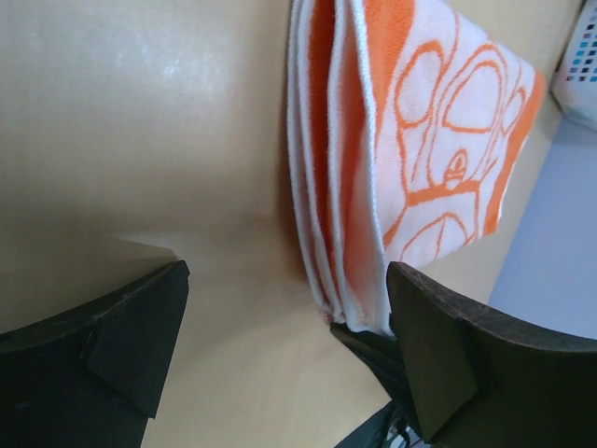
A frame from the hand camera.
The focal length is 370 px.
The camera's distance to the folded layers @ (321, 187) comes out to 0.17 metres.
The camera's distance to the spot at pixel (126, 116) comes out to 0.11 metres.
The camera's distance to the spot at pixel (45, 77) comes out to 0.10 metres.
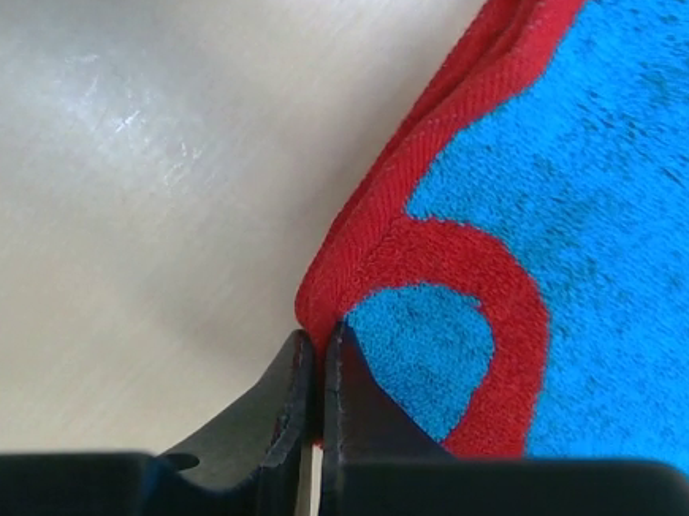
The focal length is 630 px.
The camera's distance to the towel @ (629, 195) comes out to 0.14 metres.
The camera's distance to the spot at pixel (678, 116) comes out to 0.14 metres.
The camera's distance to the spot at pixel (358, 254) comes out to 0.14 metres.
